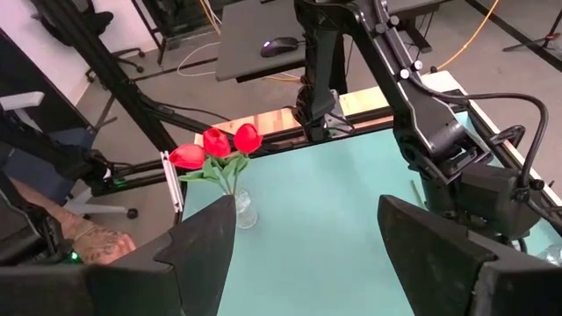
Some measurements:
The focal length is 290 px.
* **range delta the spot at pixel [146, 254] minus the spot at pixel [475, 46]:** -215.6 centimeters
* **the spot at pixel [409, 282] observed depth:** 8.5 centimeters
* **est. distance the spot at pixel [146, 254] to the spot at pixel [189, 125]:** 62.2 centimeters
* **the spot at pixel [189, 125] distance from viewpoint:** 64.6 centimeters
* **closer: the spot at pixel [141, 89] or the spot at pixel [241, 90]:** the spot at pixel [241, 90]
